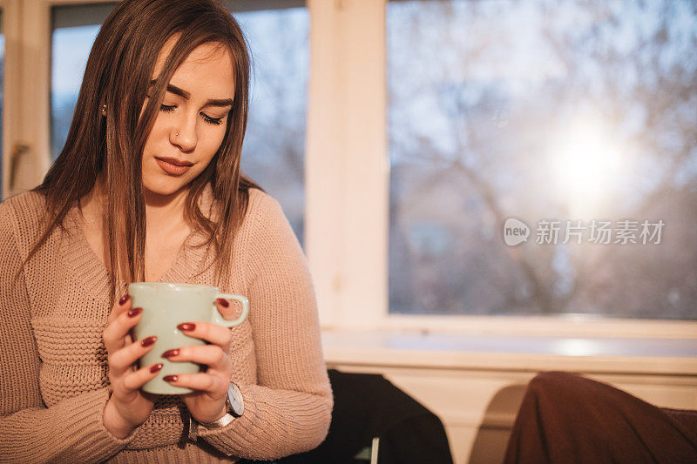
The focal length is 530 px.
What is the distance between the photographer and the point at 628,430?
37.4 inches

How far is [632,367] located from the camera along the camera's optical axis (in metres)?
1.26

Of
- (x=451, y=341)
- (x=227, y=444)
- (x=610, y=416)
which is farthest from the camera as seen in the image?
(x=451, y=341)

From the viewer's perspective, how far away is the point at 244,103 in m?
0.94

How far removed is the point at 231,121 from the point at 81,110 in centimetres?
25

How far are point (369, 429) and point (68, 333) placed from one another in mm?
573

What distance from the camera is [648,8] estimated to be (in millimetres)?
1573

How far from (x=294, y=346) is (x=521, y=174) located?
100 centimetres

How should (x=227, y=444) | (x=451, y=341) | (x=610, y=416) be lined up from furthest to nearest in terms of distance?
(x=451, y=341)
(x=610, y=416)
(x=227, y=444)

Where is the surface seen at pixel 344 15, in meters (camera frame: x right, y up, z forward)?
(-0.01, 0.71, 1.72)

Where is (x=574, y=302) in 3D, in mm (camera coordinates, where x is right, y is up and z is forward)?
(678, -212, 1586)

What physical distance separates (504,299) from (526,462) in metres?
0.66

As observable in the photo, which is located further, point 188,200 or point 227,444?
point 188,200

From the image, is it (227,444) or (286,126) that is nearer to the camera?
(227,444)

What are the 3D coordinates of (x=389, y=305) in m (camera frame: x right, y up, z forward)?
(0.13, -0.24, 1.68)

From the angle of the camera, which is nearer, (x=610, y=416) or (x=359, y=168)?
(x=610, y=416)

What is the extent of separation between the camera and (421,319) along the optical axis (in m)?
1.65

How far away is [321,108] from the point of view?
1692 millimetres

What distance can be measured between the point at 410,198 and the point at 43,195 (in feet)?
3.41

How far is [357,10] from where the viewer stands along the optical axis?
5.63 ft

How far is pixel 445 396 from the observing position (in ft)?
4.50

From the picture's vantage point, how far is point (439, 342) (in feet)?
4.84

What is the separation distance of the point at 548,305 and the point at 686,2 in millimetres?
982
